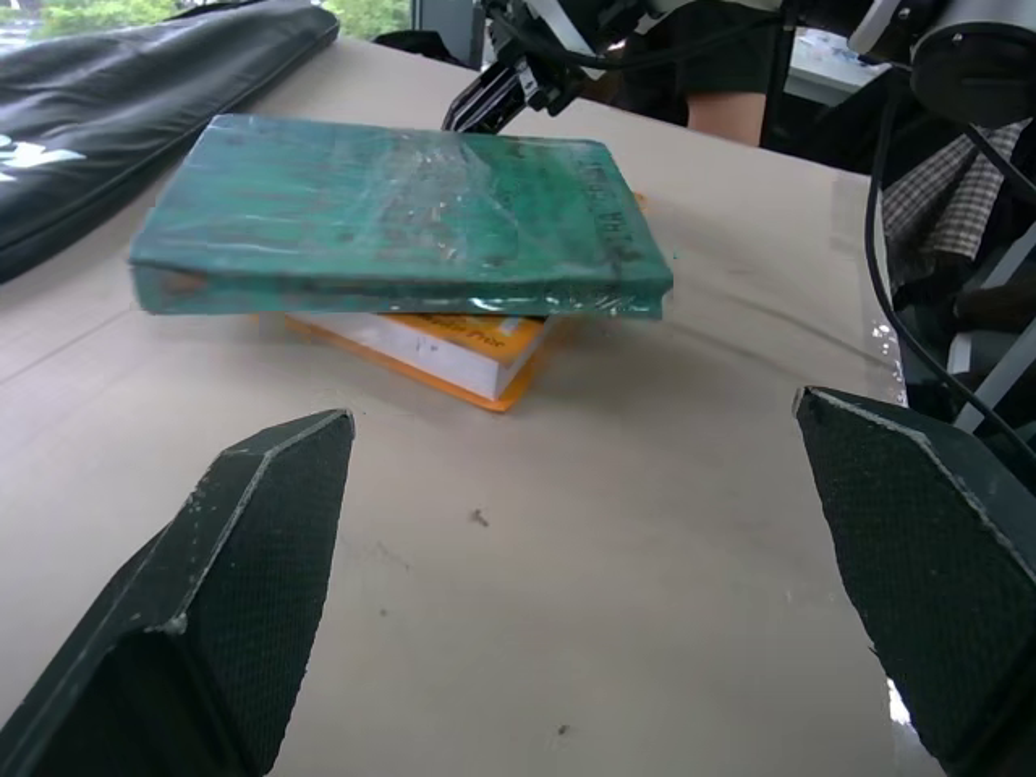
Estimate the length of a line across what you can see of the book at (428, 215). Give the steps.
Actual size ~ 24.0 cm
Opposite edges: (149, 214), (643, 217)
Size in the image = sqrt((643 - 149)**2 + (217 - 214)**2) = 494 px
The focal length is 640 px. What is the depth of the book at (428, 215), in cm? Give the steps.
Distance = focal length * actual size / size in the image = 640 * 24.0 / 494 = 31.1 cm
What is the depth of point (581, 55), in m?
0.350
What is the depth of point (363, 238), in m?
0.294
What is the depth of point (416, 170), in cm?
35.3
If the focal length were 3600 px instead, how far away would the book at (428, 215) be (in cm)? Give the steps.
Distance = focal length * actual size / size in the image = 3600 * 24.0 / 494 = 174.9 cm
